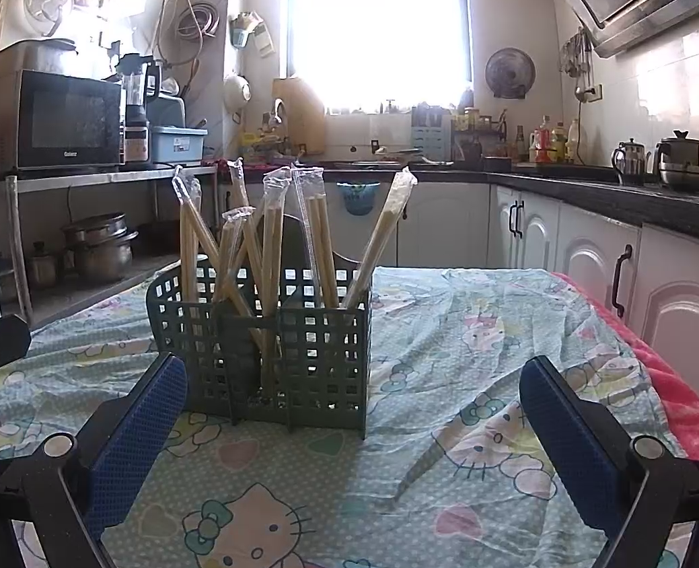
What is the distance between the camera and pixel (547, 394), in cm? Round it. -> 9 centimeters.
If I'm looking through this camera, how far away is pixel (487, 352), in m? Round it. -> 0.43 meters.
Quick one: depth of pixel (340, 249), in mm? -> 1859 millimeters.
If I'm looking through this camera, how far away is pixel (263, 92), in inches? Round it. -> 87 inches.
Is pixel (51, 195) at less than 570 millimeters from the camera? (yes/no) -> No.
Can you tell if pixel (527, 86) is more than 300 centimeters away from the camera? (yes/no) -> No.
